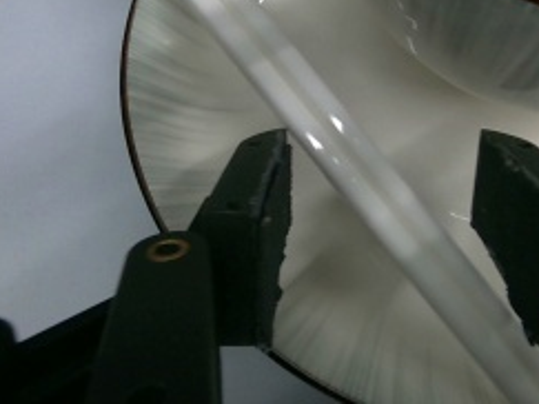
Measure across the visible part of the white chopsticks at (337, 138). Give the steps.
Real size ≈ 1.1 cm
Endpoints: (312, 159), (353, 125)
Size in the image = √((353 - 312)² + (159 - 125)²) = 53 px
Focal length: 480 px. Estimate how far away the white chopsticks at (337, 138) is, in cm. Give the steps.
Distance = focal length × real size / size in the image = 480 × 1.1 / 53 = 10.0 cm
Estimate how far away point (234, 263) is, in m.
0.069
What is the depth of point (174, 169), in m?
0.112
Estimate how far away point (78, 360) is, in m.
0.061
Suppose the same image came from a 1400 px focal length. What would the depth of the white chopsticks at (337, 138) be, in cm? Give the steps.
Distance = focal length × real size / size in the image = 1400 × 1.1 / 53 = 29.1 cm
